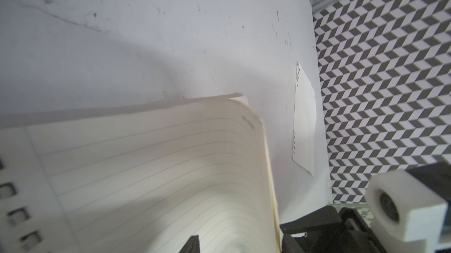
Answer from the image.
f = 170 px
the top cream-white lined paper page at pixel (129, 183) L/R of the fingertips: left
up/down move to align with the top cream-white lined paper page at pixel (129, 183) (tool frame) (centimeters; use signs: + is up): 3
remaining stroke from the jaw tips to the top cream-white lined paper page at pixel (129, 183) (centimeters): 1
